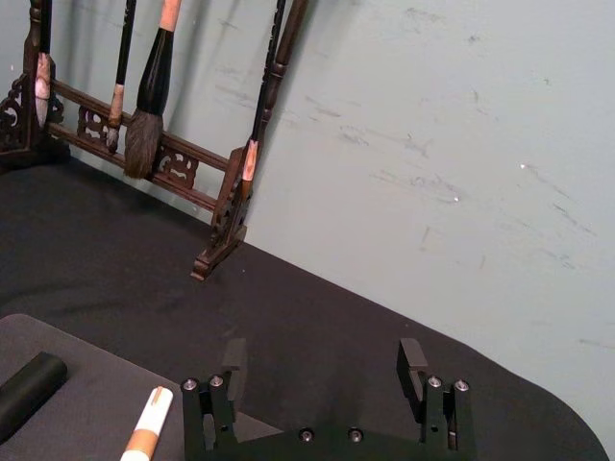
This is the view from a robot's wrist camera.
**Question:** Distance of pixel (318, 101) from the lens? Round it. Answer in a sentence.
**Answer:** The camera is 15 inches from pixel (318, 101).

**Question:** How much distance separates the camera from pixel (526, 427)? Round it. Answer in a sentence.
**Answer:** It's 13 inches away.

**Question:** Which lies at a shorter distance from the camera: pixel (230, 71) or pixel (36, 312)? Answer in a sentence.
**Answer:** I'd say pixel (36, 312).

**Question:** At what distance from the camera does pixel (313, 107) appear? Round it. Tell me briefly.
**Answer:** About 15 inches from the camera.

**Question:** How far is pixel (466, 146) from me, looking through this camera? Round it. Tell me briefly.
**Answer:** 14 inches or so.

**Question:** How far does the camera sit from pixel (357, 93)? Round it. Answer in a sentence.
**Answer:** I'd say 14 inches.

